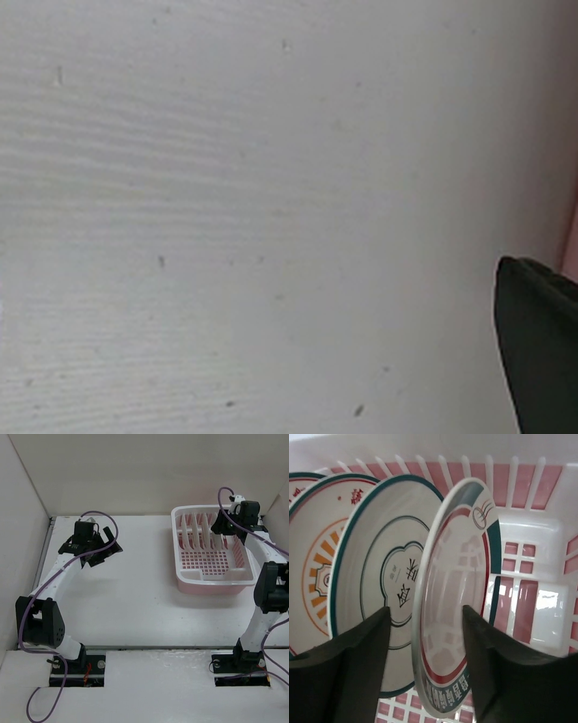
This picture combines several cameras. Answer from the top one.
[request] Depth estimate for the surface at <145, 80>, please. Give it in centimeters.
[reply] 29 centimeters
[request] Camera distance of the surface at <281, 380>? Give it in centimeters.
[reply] 36 centimeters
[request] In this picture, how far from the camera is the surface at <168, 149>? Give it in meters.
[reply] 0.30 meters
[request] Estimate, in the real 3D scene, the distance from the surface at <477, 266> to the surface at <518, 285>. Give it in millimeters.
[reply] 273 millimeters
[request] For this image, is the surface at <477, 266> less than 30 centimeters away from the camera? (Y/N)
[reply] N
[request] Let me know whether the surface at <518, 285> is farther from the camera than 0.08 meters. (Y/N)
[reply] Y
